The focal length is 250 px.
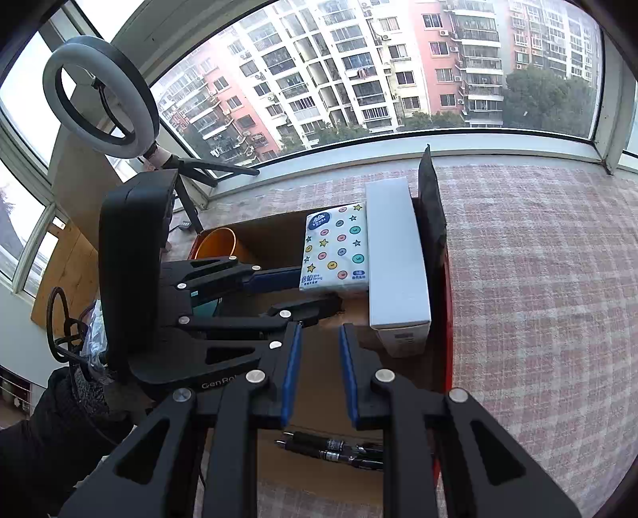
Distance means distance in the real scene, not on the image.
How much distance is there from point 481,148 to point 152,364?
1.506 feet

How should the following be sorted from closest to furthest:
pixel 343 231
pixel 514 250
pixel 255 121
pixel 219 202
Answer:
pixel 343 231, pixel 514 250, pixel 255 121, pixel 219 202

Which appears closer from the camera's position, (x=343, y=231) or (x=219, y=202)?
(x=343, y=231)

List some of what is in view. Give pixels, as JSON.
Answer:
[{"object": "cardboard box", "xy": [403, 371]}]

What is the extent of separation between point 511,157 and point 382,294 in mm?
363

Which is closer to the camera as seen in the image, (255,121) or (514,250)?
(514,250)

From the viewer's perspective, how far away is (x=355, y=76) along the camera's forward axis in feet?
0.925

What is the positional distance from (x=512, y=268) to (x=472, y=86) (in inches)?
10.78

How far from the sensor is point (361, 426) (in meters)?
0.064

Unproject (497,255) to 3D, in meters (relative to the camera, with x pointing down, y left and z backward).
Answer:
(-0.011, -0.208, -0.233)

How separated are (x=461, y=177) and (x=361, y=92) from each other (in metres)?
0.200

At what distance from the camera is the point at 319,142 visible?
1.342 ft

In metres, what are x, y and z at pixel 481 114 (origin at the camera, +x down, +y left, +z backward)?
(-0.245, -0.261, -0.276)

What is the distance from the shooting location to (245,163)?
0.474 m

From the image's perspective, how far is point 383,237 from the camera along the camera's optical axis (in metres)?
0.160

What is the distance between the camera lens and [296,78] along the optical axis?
0.978 ft

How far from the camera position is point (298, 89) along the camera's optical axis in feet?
1.036

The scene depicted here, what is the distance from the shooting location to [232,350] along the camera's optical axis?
10.9cm
